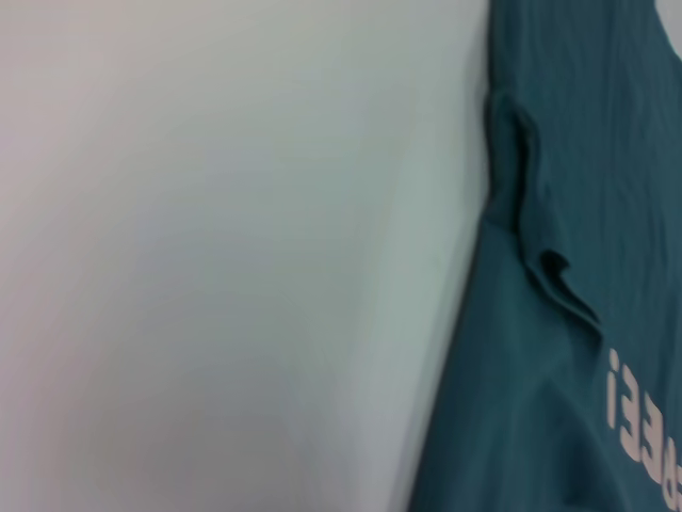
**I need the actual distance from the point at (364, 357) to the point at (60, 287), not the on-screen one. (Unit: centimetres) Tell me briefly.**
10.0 cm

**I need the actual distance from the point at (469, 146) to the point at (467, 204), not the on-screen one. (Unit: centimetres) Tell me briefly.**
2.9 cm

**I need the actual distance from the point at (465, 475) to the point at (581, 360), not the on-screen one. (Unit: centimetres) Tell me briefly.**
12.5 cm

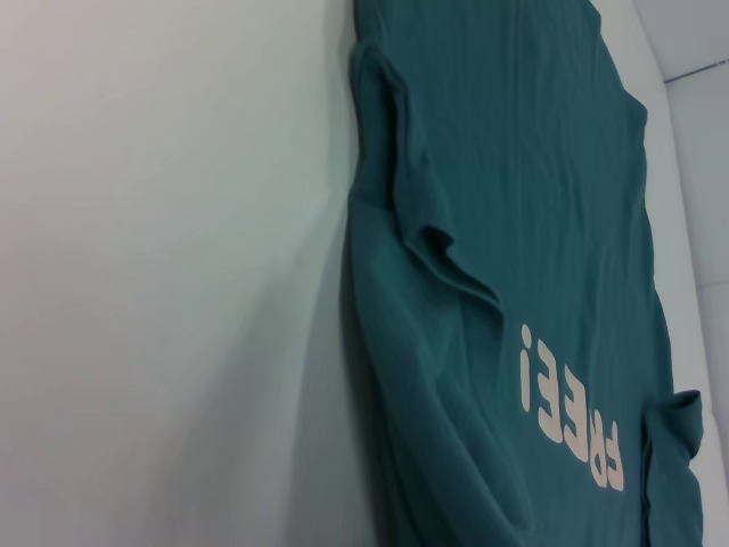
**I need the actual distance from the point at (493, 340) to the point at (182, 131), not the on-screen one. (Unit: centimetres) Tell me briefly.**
17.7 cm

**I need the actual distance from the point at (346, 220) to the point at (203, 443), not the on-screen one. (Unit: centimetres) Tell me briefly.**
10.6 cm

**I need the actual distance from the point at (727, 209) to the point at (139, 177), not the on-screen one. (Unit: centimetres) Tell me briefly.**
101.3 cm

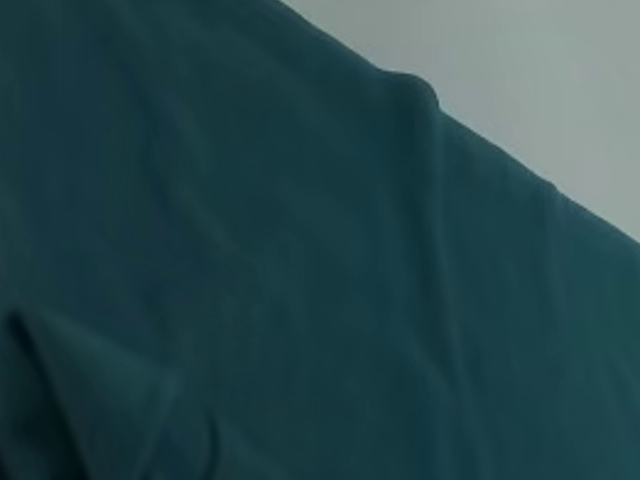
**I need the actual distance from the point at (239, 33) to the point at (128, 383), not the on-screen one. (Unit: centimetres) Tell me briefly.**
16.9 cm

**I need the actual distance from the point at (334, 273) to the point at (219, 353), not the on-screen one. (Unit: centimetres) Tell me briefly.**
7.2 cm

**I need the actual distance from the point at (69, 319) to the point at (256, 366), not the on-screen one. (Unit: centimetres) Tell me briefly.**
5.9 cm

